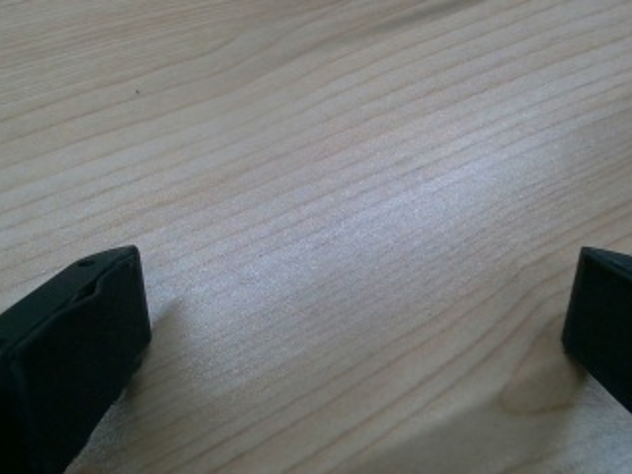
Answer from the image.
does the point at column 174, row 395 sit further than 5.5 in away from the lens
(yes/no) No
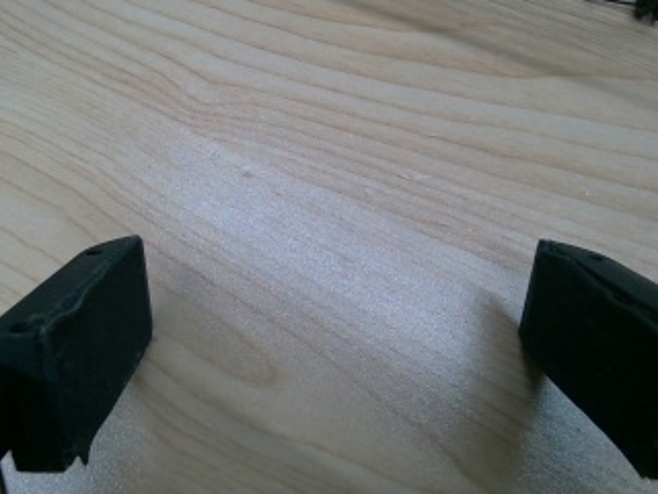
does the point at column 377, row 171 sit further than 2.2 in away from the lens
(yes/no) Yes
